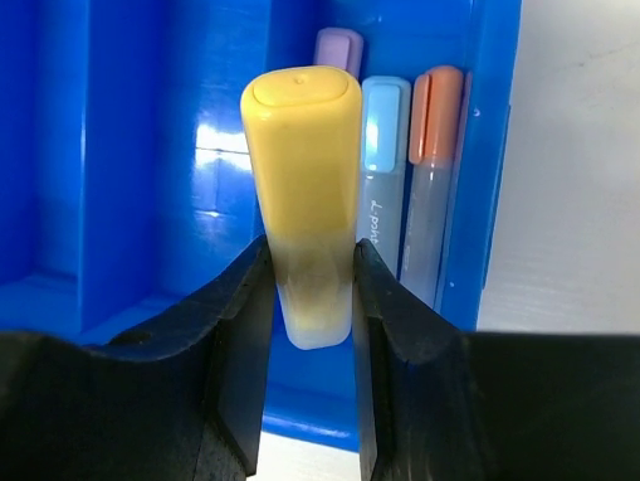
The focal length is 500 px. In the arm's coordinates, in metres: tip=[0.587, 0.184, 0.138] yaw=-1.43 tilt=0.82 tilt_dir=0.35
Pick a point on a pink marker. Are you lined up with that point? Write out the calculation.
Pink marker: pixel (340, 45)
Spot straight below the gripper: (313, 249)
Gap right in the image ≈ -0.012 m (measured parallel to the ground, though from here the point appears right of the landing spot)
Gap up in the image ≈ 0.078 m
Image right, in the arm's axes = (cos(yaw), sin(yaw)) = (cos(-1.43), sin(-1.43)) = (0.140, -0.990)
Image up, in the arm's axes = (-sin(yaw), cos(yaw)) = (0.990, 0.140)
Move = gap right × image right + gap up × image up = -0.012 × (0.140, -0.990) + 0.078 × (0.990, 0.140) = (0.076, 0.023) m
Target = tip + move = (0.587, 0.184) + (0.076, 0.023) = (0.663, 0.207) m
Distance to move = √(0.076² + 0.023²) = 0.079 m
Lined up (within 0.02 m)? 0.079 ≥ 0.02, so no
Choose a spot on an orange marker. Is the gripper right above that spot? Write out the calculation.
Orange marker: pixel (438, 88)
Spot straight below the gripper: (313, 249)
Gap right in the image ≈ 0.033 m
Gap up in the image ≈ 0.057 m
Image right, in the arm's axes = (cos(yaw), sin(yaw)) = (cos(-1.43), sin(-1.43)) = (0.140, -0.990)
Image up, in the arm's axes = (-sin(yaw), cos(yaw)) = (0.990, 0.140)
Move = gap right × image right + gap up × image up = 0.033 × (0.140, -0.990) + 0.057 × (0.990, 0.140) = (0.061, -0.025) m
Target = tip + move = (0.587, 0.184) + (0.061, -0.025) = (0.648, 0.159) m
Distance to move = √(0.061² + (-0.025)²) = 0.066 m
Lined up (within 0.02 m)? 0.066 ≥ 0.02, so no
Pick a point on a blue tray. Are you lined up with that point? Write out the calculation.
Blue tray: pixel (99, 27)
Spot straight below the gripper: (313, 249)
Gap right in the image ≈ -0.112 m
Gap up in the image ≈ 0.085 m
Image right, in the arm's axes = (cos(yaw), sin(yaw)) = (cos(-1.43), sin(-1.43)) = (0.140, -0.990)
Image up, in the arm's axes = (-sin(yaw), cos(yaw)) = (0.990, 0.140)
Move = gap right × image right + gap up × image up = -0.112 × (0.140, -0.990) + 0.085 × (0.990, 0.140) = (0.068, 0.123) m
Target = tip + move = (0.587, 0.184) + (0.068, 0.123) = (0.655, 0.307) m
Distance to move = √(0.068² + 0.123²) = 0.141 m
Lined up (within 0.02 m)? 0.141 ≥ 0.02, so no
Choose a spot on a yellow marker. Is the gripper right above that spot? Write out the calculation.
Yellow marker: pixel (301, 113)
Spot straight below the gripper: (313, 249)
Gap right in the image ≈ 0.009 m (measured parallel to the ground, though from here the point appears left of the landing spot)
Gap up in the image ≈ 0.037 m
Image right, in the arm's axes = (cos(yaw), sin(yaw)) = (cos(-1.43), sin(-1.43)) = (0.140, -0.990)
Image up, in the arm's axes = (-sin(yaw), cos(yaw)) = (0.990, 0.140)
Move = gap right × image right + gap up × image up = 0.009 × (0.140, -0.990) + 0.037 × (0.990, 0.140) = (0.038, -0.004) m
Target = tip + move = (0.587, 0.184) + (0.038, -0.004) = (0.625, 0.180) m
Distance to move = √(0.038² + (-0.004)²) = 0.038 m
Lined up (within 0.02 m)? 0.038 ≥ 0.02, so no
